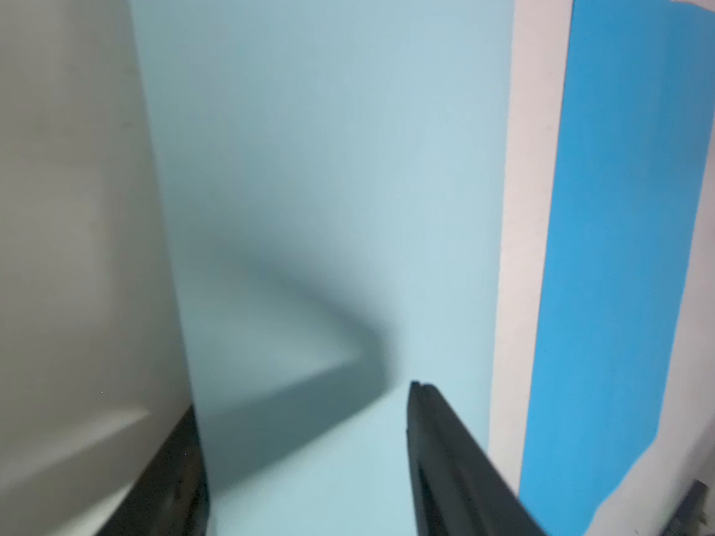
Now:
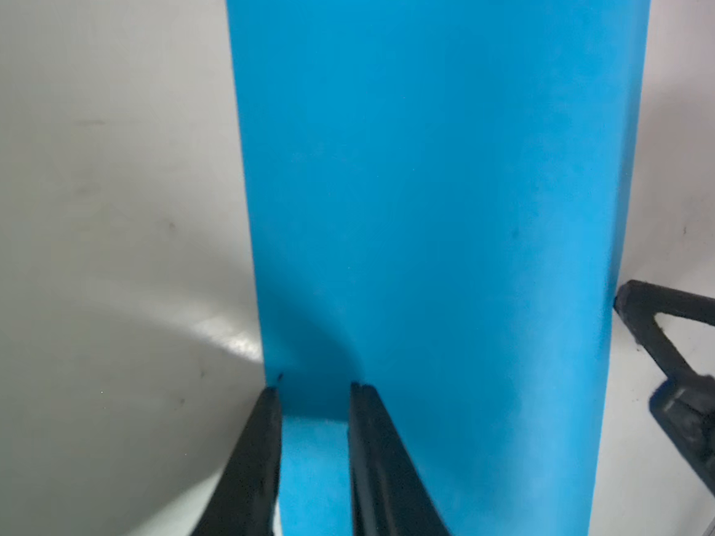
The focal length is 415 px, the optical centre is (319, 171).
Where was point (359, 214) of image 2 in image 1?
[607, 225]
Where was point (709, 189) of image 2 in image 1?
out of view
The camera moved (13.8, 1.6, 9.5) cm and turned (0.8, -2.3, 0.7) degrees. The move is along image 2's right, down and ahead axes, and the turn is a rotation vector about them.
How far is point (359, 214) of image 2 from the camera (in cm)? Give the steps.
Same point in image 1: (607, 225)
Lens distortion: small
With the camera's turn undone = (607, 225) rotated by (-0.8, 2.3, -0.7) degrees = (634, 229)
Parallax in x = 634 − 359 = 275 px
Pixels from centre = 634 − 319 = 315 px
Depth = (focal length × move right − pixels from centre × move ahead) ÷ parallax = (415 × 13.8 − 315 × 9.5) ÷ 275 = (5727 − 2992.5) ÷ 275 = 2734.5 ÷ 275 = 9.9 cm
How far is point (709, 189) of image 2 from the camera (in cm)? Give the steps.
Same point in image 1: out of view, so can't triangulate
Estimated depth ≈ 23.7 cm
